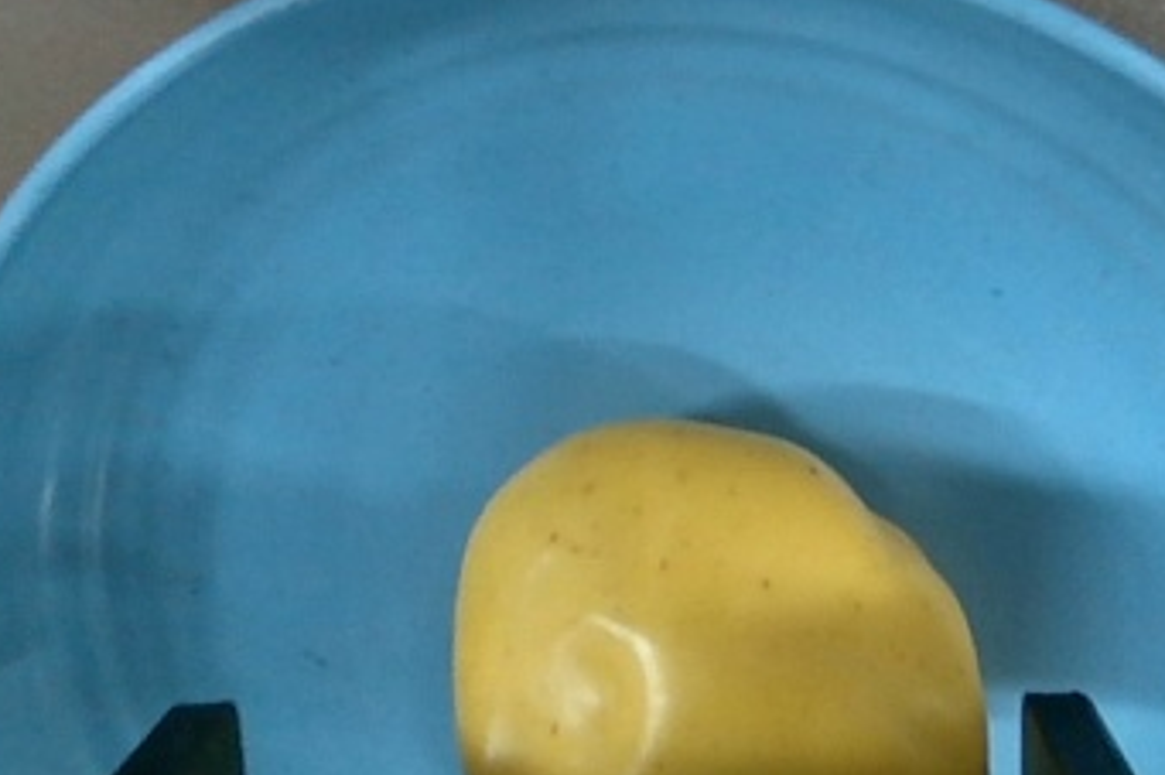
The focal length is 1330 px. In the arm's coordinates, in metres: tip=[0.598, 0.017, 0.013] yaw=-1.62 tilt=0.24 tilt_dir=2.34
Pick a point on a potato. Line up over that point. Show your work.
Potato: at (719, 739)
Spot straight below the gripper: (635, 728)
Gap right in the image ≈ 0.014 m
Gap up in the image ≈ 0.017 m
Image right, in the arm's axes = (cos(yaw), sin(yaw)) = (cos(-1.62), sin(-1.62)) = (-0.049, -0.999)
Image up, in the arm's axes = (-sin(yaw), cos(yaw)) = (0.999, -0.049)
Move = gap right * image right + gap up * image up = 0.014 * (-0.049, -0.999) + 0.017 * (0.999, -0.049) = (0.016, -0.015) m
New position = tip + move = (0.598, 0.017) + (0.016, -0.015) = (0.614, 0.002) m
Length of the move = sqrt(0.016^2 + (-0.015)^2) = 0.022 m
Lined up to begin with (within 0.02 m)? 0.022 >= 0.02, so no
